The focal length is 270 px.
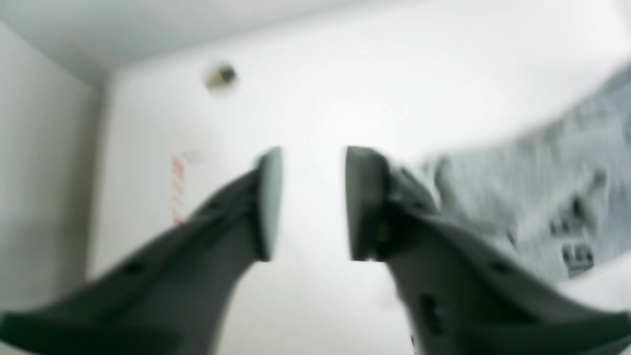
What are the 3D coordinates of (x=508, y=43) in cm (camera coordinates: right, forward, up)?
(26.9, 37.9, 19.6)

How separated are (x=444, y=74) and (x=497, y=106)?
0.275 feet

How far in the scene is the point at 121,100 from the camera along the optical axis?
0.490m

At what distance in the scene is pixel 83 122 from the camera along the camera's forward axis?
1.821 ft

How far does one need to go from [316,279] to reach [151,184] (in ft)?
0.983

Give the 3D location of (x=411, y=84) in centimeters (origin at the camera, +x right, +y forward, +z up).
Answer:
(13.2, 39.0, 14.0)

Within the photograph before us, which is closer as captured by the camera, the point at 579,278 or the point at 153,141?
the point at 579,278

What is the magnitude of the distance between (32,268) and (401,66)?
67.1 centimetres

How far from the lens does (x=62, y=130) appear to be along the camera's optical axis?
0.520 m

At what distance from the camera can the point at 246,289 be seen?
0.352m

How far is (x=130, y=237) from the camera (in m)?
0.401

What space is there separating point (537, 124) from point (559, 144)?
34 mm

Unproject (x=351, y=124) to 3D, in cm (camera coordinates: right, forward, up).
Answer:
(4.4, 39.0, 8.0)

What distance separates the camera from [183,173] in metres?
0.416

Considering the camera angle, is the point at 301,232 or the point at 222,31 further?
the point at 222,31

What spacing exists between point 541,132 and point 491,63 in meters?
0.117

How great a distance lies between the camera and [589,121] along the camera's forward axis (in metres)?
0.332

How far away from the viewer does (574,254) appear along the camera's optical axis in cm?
29.9

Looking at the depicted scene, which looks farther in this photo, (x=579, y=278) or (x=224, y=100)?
(x=224, y=100)

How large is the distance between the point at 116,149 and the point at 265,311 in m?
0.379

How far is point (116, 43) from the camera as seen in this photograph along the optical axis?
526 mm
